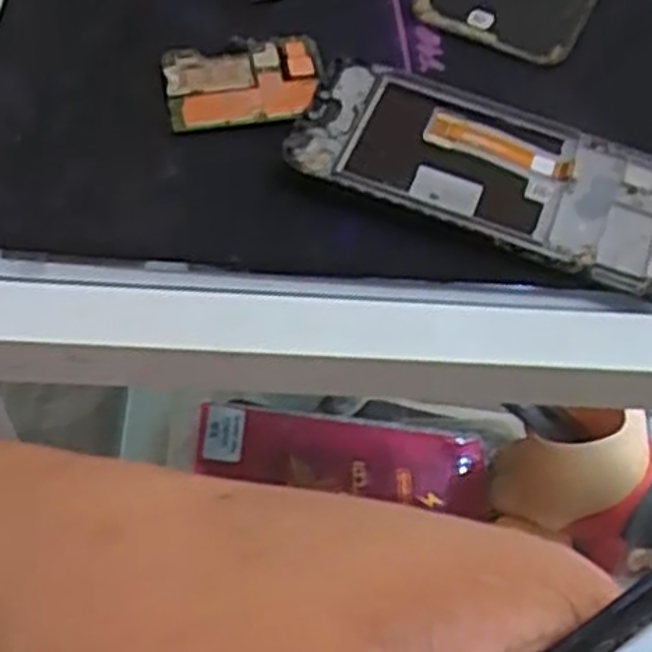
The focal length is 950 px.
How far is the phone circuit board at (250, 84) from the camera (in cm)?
38.7
